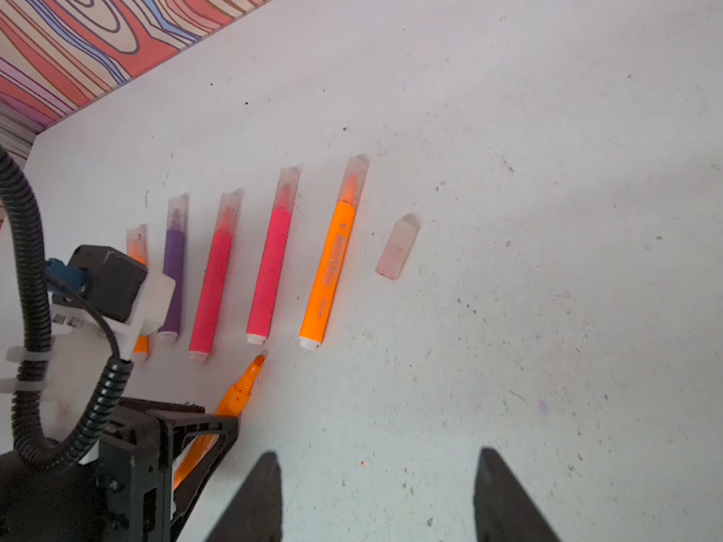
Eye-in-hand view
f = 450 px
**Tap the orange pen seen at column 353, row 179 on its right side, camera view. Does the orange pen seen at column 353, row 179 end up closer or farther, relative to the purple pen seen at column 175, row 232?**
closer

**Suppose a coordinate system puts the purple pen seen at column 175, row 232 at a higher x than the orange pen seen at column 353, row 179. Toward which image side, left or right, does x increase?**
left

